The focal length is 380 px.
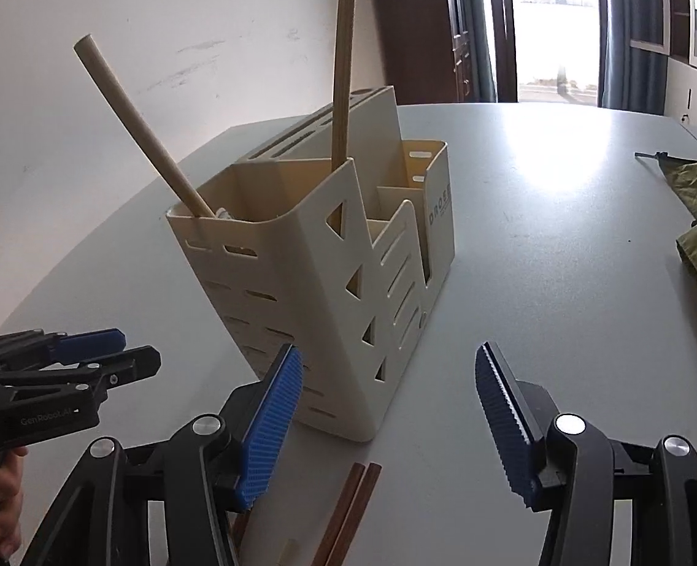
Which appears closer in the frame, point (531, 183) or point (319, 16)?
point (531, 183)

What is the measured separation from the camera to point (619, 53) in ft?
5.97

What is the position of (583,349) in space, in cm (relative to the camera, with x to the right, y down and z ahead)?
(16.9, 5.1, 23.4)

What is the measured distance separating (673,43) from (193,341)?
2.96 metres

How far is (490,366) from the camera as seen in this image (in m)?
0.10

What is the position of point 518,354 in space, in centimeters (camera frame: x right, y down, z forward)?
(12.0, 5.3, 24.8)

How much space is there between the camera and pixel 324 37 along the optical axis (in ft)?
4.57

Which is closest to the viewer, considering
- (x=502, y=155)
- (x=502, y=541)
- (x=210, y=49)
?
(x=502, y=541)

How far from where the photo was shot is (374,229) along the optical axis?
204 millimetres

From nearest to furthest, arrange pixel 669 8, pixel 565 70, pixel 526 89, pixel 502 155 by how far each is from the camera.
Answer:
pixel 502 155 < pixel 669 8 < pixel 565 70 < pixel 526 89

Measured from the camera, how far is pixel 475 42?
2.29 meters

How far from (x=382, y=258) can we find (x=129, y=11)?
3.146 feet

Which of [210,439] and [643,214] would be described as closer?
[210,439]

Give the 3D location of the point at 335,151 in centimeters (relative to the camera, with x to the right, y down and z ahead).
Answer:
(-0.6, -5.4, 14.8)

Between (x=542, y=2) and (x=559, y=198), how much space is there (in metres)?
2.89

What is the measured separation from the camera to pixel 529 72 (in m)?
2.49

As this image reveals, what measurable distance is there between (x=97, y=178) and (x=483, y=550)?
919mm

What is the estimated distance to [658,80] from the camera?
5.587 ft

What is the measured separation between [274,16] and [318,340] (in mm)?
1379

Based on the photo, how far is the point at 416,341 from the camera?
268 mm

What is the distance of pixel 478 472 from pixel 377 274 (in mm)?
131

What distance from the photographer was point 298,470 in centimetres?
22.0

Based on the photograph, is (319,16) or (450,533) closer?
(450,533)
